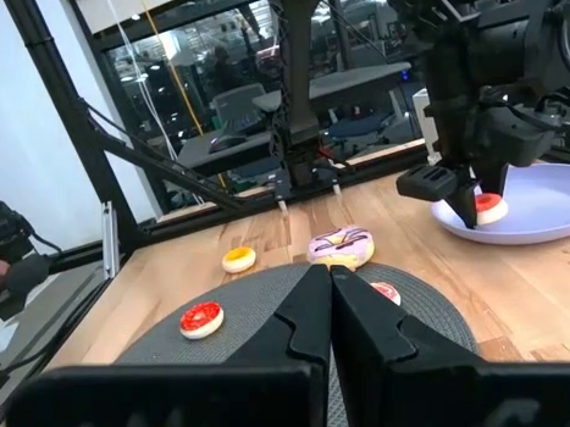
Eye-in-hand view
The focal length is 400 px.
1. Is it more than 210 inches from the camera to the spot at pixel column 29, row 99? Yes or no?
no
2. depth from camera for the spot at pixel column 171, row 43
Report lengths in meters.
3.41
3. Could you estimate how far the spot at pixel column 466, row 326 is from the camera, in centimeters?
33
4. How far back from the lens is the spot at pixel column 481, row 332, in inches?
13
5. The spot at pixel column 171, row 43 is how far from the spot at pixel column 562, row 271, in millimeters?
3623
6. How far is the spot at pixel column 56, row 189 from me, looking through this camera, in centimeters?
275
